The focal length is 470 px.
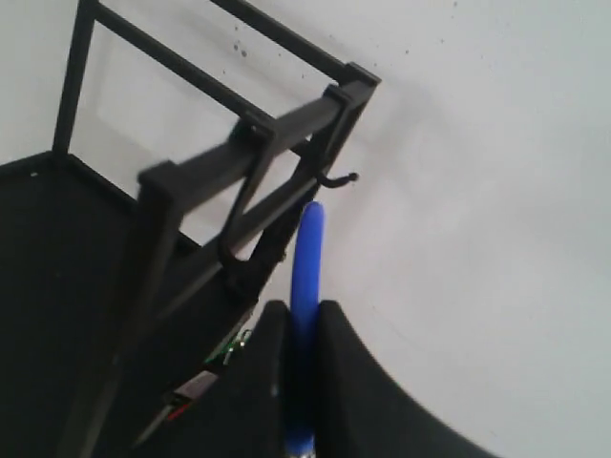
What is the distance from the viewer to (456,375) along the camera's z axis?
49.9cm

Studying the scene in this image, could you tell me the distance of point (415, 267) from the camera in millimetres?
467

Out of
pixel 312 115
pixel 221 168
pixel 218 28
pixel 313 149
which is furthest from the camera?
pixel 218 28

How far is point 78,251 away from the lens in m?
0.370

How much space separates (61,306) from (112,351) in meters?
0.202

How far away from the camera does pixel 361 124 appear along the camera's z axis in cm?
43.0

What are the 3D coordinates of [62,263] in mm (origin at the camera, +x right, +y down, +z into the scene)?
(-180, 40, 354)

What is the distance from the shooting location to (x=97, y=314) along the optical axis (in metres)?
0.335

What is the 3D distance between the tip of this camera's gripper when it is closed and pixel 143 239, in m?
0.051

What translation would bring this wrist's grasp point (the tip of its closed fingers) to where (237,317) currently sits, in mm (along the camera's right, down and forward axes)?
(-54, 55, 263)

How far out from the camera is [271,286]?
545 millimetres

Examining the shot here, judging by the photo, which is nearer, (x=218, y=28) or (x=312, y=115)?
(x=312, y=115)

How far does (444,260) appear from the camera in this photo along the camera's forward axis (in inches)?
17.83

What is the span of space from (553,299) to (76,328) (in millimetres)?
394

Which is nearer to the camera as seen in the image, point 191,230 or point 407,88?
point 407,88

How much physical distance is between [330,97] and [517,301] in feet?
1.010

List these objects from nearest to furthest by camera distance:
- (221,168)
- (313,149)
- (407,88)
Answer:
(221,168) < (313,149) < (407,88)

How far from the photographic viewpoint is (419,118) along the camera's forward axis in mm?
409

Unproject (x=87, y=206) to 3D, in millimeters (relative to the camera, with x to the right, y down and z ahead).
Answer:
(-188, -3, 410)

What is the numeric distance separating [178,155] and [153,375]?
0.262 metres

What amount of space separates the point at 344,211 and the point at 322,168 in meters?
0.167

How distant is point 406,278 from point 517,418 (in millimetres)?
190

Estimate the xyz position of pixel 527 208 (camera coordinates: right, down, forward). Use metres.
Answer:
(0.191, -0.001, 0.406)

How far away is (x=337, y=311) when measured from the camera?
0.358 ft

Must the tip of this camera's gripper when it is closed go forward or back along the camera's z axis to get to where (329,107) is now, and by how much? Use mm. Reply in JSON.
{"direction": "forward", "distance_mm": 113}

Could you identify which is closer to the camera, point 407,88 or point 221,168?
point 221,168

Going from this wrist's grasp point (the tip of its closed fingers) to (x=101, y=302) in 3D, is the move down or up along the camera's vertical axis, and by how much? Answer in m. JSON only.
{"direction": "down", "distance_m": 0.035}
